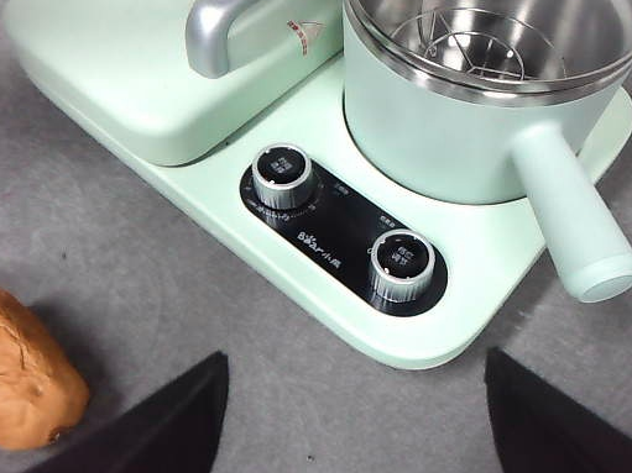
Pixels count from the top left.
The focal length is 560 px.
Question: After rotating the image 360 degrees, is the knob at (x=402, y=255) on the right or left of the potato?
Answer: right

Question: After mirroring the image left-to-right, on which side of the gripper, right or left, would the potato sit?
Answer: right

Question: Rotate this image 180 degrees: would the knob then appear higher than the potato?
Answer: no

Question: Compared with the potato, does the knob have more room between it and the photo's bottom edge?
Answer: yes

